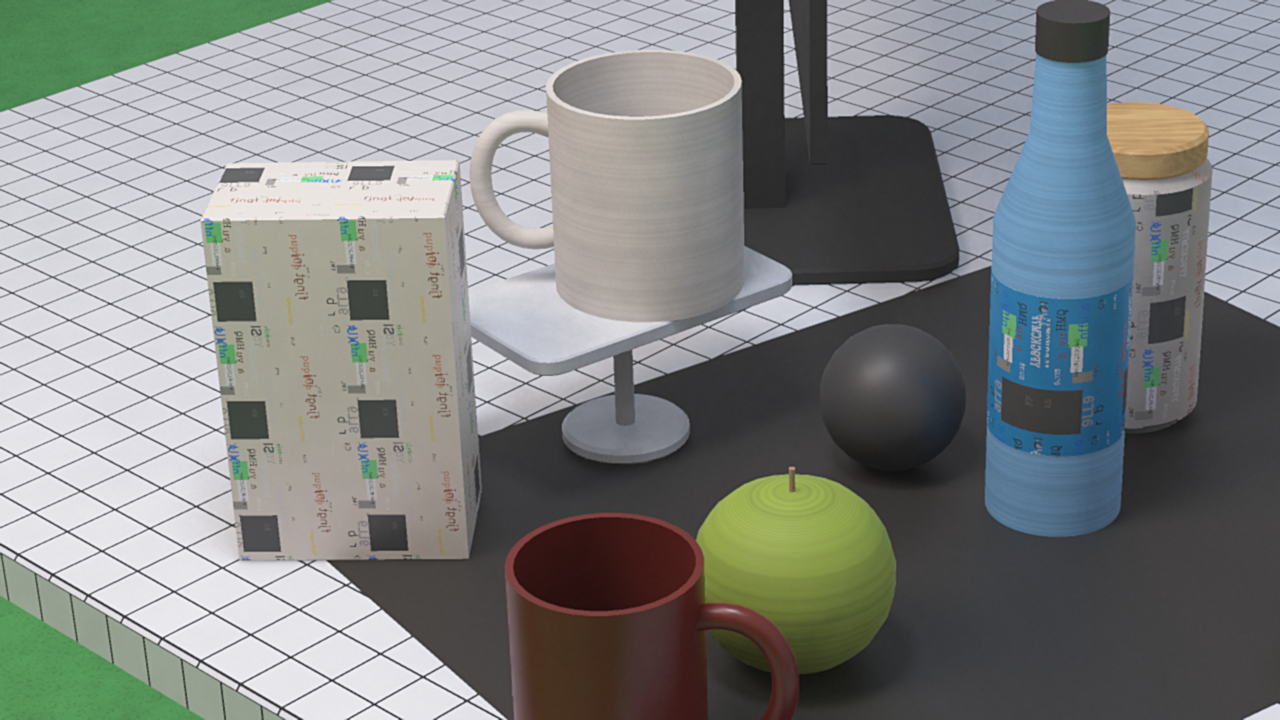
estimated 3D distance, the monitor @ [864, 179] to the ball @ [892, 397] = 35 cm
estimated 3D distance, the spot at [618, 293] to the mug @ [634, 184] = 5 cm
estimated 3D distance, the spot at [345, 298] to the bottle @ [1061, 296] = 30 cm
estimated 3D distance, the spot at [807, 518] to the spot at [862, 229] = 43 cm
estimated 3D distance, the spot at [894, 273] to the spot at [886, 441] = 23 cm
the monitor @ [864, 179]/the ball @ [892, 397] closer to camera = the ball
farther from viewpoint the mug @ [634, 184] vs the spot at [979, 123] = the spot at [979, 123]
